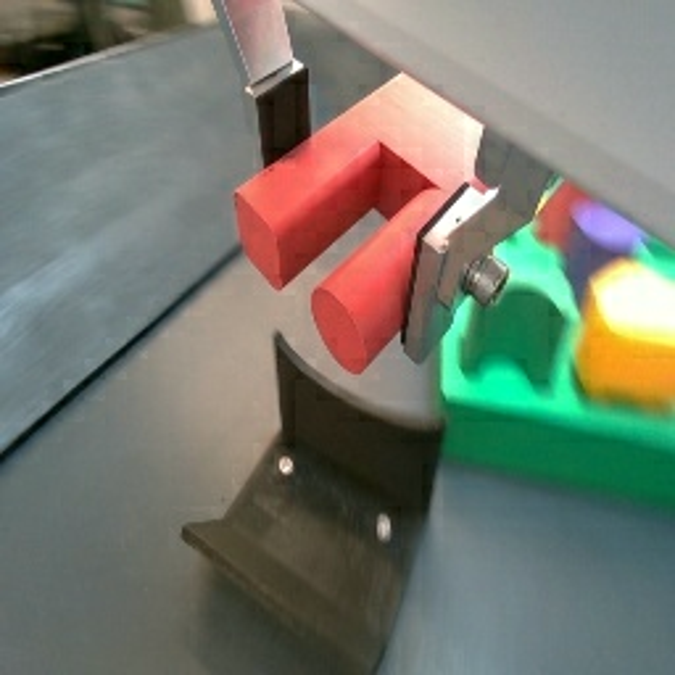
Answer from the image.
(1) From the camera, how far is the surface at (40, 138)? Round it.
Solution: Approx. 38 cm
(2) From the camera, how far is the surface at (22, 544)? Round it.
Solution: Approx. 27 cm
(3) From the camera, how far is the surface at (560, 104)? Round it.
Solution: Approx. 6 cm
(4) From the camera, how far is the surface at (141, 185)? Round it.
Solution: Approx. 43 cm
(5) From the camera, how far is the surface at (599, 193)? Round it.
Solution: Approx. 6 cm
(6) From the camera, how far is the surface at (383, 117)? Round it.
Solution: Approx. 16 cm
